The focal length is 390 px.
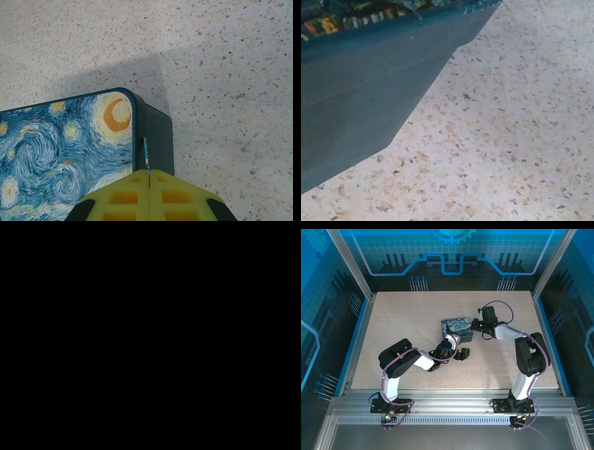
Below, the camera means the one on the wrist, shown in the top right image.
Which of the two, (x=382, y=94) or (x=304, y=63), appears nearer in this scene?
(x=304, y=63)

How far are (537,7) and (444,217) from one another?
211mm

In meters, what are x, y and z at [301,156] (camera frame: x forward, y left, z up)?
(0.098, 0.039, -0.012)

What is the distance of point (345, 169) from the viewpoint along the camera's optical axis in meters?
0.136

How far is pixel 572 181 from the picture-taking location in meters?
0.202

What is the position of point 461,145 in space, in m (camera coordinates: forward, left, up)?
(0.177, -0.006, -0.016)

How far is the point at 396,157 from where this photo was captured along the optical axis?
15.3cm

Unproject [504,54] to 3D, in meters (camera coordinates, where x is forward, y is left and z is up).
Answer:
(0.246, -0.033, 0.033)

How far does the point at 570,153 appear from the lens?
0.216 meters

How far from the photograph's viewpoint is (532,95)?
0.233 meters

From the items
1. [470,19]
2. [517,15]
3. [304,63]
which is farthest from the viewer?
[517,15]

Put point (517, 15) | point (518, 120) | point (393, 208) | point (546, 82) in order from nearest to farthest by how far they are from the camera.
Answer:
point (393, 208)
point (518, 120)
point (546, 82)
point (517, 15)

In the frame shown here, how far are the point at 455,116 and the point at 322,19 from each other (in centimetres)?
12.4

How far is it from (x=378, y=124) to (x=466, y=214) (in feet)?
0.186

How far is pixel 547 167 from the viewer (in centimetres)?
19.9

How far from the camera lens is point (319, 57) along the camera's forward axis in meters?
0.065

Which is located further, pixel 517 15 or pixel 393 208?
pixel 517 15

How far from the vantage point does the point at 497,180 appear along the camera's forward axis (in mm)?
175

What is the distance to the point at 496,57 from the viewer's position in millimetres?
239

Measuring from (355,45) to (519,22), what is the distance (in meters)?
0.226

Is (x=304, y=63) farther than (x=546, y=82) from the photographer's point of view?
No

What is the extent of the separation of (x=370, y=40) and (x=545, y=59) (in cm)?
21.0
